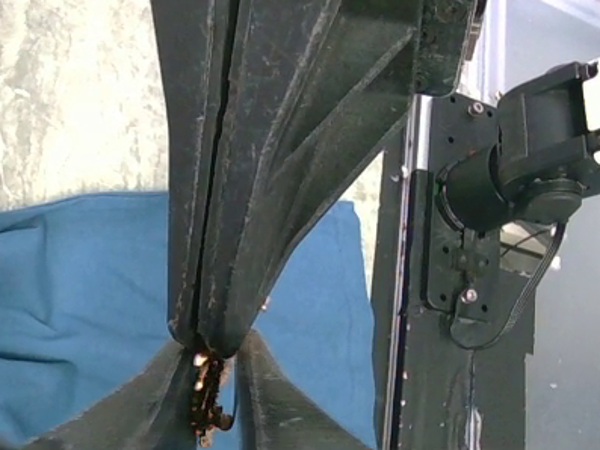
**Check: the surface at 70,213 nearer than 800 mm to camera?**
yes

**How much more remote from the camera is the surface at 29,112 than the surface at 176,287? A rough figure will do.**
272 mm.

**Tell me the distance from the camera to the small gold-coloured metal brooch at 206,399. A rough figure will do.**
Estimated at 122 mm.

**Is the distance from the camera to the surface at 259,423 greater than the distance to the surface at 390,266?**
no

